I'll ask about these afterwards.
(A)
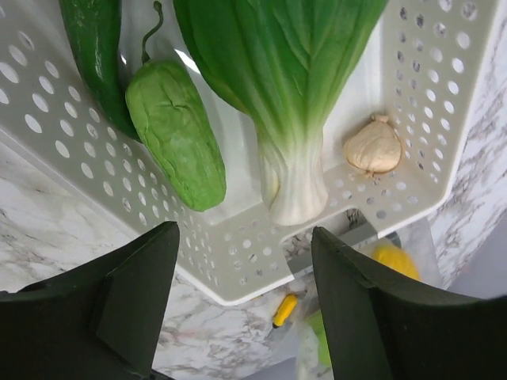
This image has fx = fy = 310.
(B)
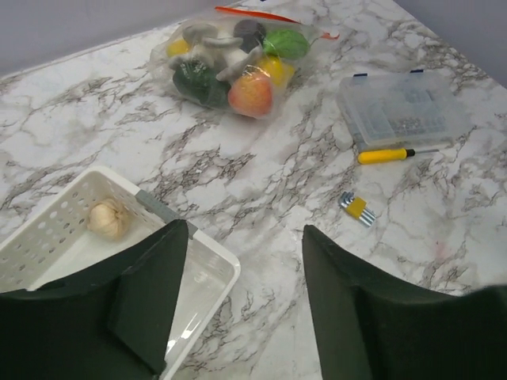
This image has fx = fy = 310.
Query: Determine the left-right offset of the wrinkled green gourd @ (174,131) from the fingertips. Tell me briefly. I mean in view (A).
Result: Estimate: 4 centimeters left.
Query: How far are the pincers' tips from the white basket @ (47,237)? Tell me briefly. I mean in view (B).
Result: It measures 29 centimeters.
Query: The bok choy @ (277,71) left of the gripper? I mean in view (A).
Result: no
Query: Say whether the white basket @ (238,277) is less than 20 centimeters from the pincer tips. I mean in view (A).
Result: yes
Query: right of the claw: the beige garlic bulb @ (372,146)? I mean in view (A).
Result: yes
